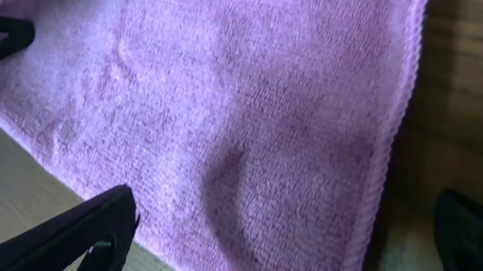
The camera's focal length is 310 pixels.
jaws-to-purple cloth @ <206, 86> translation:
0.03 m left, then 0.02 m up, then 0.06 m forward
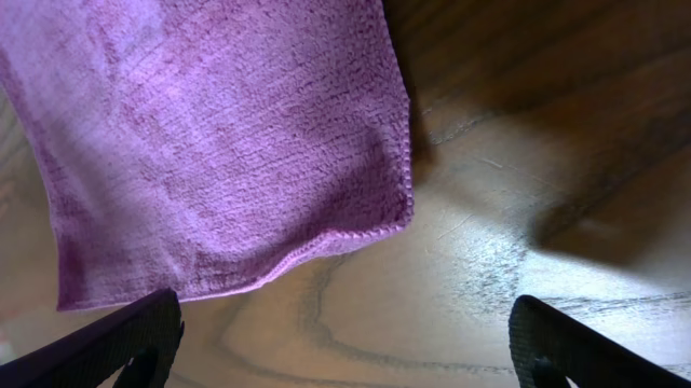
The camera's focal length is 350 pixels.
jaws-to-purple cloth @ <212, 111> translation:
0.06 m left, then 0.04 m up, then 0.09 m forward
